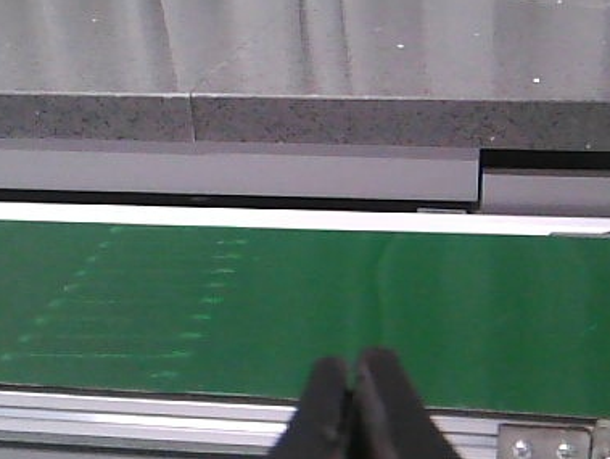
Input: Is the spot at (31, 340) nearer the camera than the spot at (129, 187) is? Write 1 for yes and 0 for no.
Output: 1
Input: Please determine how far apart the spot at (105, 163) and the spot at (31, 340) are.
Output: 31.7 centimetres
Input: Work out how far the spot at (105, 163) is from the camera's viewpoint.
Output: 65.9 centimetres
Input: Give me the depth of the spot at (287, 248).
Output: 42.9 centimetres
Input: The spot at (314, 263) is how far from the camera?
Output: 41.3 centimetres
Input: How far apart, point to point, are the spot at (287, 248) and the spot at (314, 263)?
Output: 2.3 centimetres
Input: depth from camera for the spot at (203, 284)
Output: 40.0 centimetres
